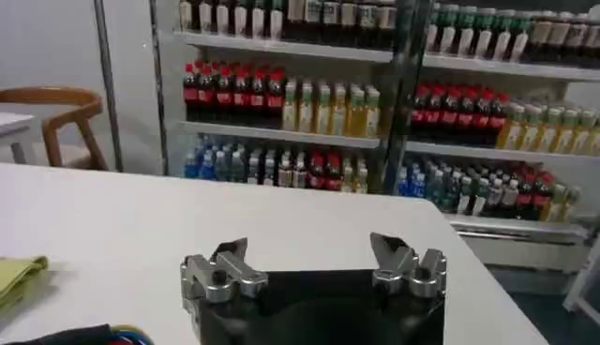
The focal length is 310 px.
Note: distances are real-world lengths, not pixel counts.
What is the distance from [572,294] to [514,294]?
0.763ft

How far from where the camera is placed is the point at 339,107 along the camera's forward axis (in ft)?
4.355

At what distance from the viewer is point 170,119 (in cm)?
133.6

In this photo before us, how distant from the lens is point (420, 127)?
1.365m

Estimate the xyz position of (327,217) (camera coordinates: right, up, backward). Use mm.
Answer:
(44, -72, -569)

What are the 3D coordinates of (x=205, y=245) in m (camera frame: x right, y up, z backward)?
(-0.146, -0.100, -0.463)

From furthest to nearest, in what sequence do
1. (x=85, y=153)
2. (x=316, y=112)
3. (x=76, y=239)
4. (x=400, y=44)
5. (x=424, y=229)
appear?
(x=85, y=153) → (x=316, y=112) → (x=400, y=44) → (x=424, y=229) → (x=76, y=239)

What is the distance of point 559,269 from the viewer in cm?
147.3

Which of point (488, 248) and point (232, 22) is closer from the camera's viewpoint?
point (232, 22)

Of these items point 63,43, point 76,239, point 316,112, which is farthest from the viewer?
point 63,43

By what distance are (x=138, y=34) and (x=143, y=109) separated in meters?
0.430

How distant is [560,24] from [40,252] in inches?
67.74

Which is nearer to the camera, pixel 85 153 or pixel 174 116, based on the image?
pixel 174 116

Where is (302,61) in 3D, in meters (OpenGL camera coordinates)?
(-0.006, 0.595, -1.580)

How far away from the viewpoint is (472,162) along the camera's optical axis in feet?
5.142

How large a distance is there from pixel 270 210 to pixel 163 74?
3.043ft

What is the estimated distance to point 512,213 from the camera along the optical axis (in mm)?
1472

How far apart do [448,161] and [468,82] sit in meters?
0.412

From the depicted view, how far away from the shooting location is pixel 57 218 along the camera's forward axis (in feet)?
1.614

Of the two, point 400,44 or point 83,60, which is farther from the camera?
point 83,60

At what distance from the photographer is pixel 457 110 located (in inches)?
52.35

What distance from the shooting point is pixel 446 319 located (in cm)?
37.4

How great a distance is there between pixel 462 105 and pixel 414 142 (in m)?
0.264
